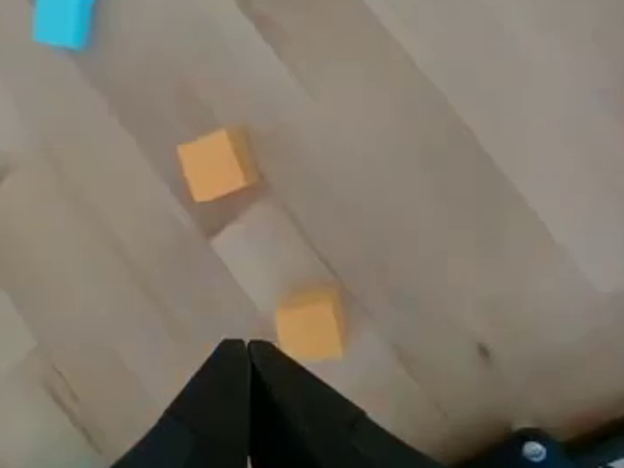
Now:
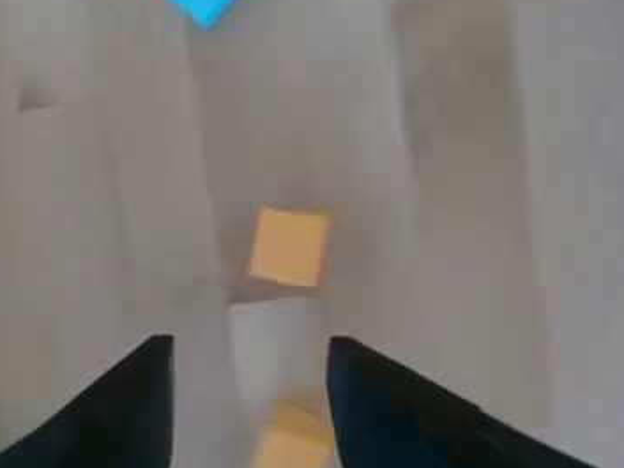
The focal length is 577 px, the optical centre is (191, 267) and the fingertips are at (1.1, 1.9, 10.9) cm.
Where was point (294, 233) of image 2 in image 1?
[210, 153]
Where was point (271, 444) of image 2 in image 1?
[283, 324]
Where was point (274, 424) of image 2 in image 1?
[281, 309]
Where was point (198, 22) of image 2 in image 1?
[72, 46]
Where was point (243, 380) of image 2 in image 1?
[251, 292]
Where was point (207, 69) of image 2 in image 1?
[99, 75]
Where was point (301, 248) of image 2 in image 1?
[222, 161]
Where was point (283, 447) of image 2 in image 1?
[296, 323]
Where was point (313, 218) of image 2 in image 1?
[217, 134]
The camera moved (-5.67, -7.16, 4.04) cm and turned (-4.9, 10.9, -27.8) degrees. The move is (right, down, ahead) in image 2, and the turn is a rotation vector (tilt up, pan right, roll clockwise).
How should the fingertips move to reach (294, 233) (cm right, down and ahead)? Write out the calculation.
Match in image 1: (210, 153)
Lens distortion: small
Corrected for the turn = (210, 153) rotated by (4.9, -10.9, 27.8) degrees = (168, 98)
Disparity in y = 98 - 233 = -135 px
Pixels from centre = 98 - 267 = -169 px
Depth = (focal length * move down - pixels from centre * move ahead) / disparity = (577 * (-7.16) - (-169) * 4.04) / (-135) = (-4131.32 - (-682.76)) / (-135) = -3448.56 / (-135) = 25.5 cm
Right of the camera = (x - centre x) * depth / focal length = (294 - 191) * 25.5 / 577 = 4.6 cm
Down from the camera = (y - centre y) * depth / focal length = (233 - 267) * 25.5 / 577 = -1.5 cm
Offset = (right, down, depth) - fingertips = (4.6, -1.5, 25.5) - (1.1, 1.9, 10.9) = (3.5, -3.4, 14.6) cm
Is that point where the fingertips would close? no
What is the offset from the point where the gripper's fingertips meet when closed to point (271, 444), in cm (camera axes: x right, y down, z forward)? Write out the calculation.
Match in image 1: (283, 324)
Lens distortion: small
Corrected for the turn = (283, 324) rotated by (4.9, -10.9, 27.8) degrees = (151, 286)
Disparity in y = 286 - 444 = -158 px
Pixels from centre = 286 - 267 = 19 px
Depth = (focal length * move down - pixels from centre * move ahead) / disparity = (577 * (-7.16) - 19 * 4.04) / (-158) = (-4131.32 - 76.76) / (-158) = -4208.08 / (-158) = 26.6 cm
Right of the camera = (x - centre x) * depth / focal length = (271 - 191) * 26.6 / 577 = 3.7 cm
Down from the camera = (y - centre y) * depth / focal length = (444 - 267) * 26.6 / 577 = 8.2 cm
Offset = (right, down, depth) - fingertips = (3.7, 8.2, 26.6) - (1.1, 1.9, 10.9) = (2.6, 6.3, 15.7) cm
Is that point where the fingertips would close? no
